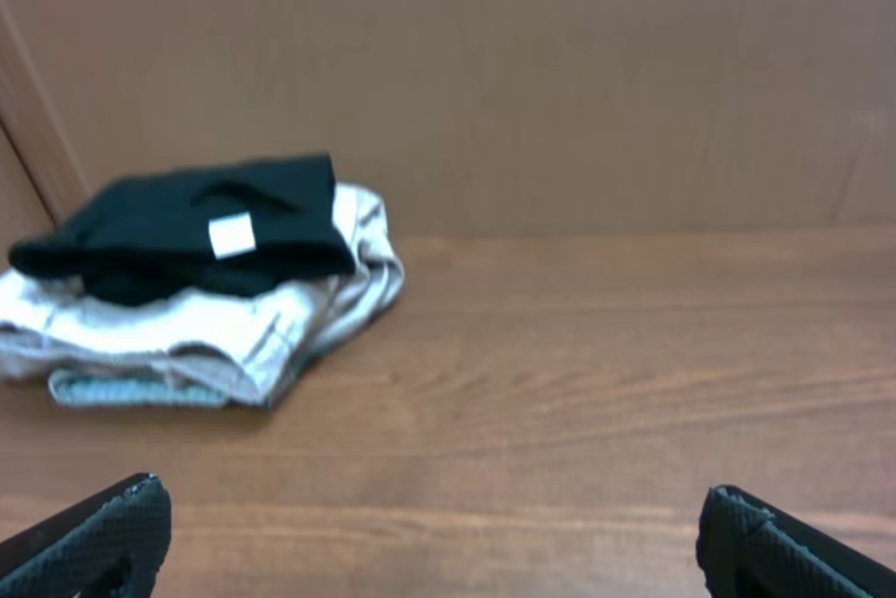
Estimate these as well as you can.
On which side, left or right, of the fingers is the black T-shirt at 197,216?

Left.

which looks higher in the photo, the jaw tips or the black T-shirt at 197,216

The black T-shirt at 197,216.

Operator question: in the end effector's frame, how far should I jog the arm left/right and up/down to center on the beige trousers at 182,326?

Left: 156 millimeters, then down: 86 millimeters.

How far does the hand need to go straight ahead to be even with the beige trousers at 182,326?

About 228 millimeters.

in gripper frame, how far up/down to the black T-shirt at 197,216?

Down: 36 millimeters.

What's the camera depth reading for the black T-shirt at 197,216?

About 372 millimeters.

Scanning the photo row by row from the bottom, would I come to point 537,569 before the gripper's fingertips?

Yes.

